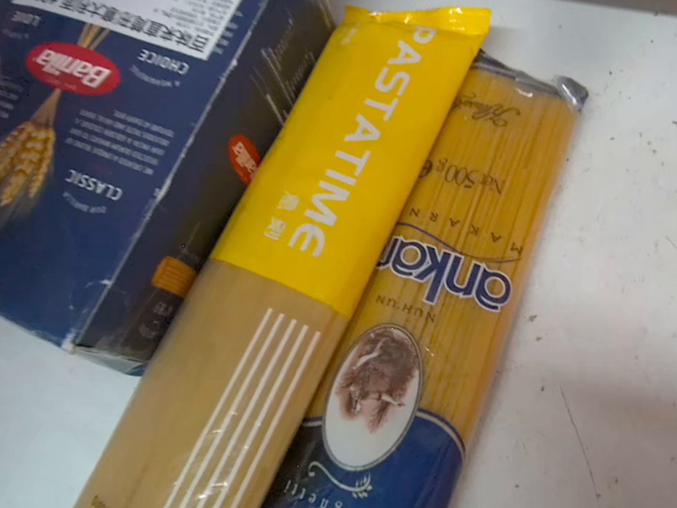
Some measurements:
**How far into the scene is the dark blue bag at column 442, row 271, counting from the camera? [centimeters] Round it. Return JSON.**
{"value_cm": 21}

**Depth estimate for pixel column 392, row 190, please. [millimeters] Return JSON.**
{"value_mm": 229}

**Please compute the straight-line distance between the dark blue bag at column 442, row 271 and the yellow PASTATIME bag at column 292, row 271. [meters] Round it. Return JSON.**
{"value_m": 0.07}

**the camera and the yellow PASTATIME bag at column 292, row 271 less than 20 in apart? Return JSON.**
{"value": true}

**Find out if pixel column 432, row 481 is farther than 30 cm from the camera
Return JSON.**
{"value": false}

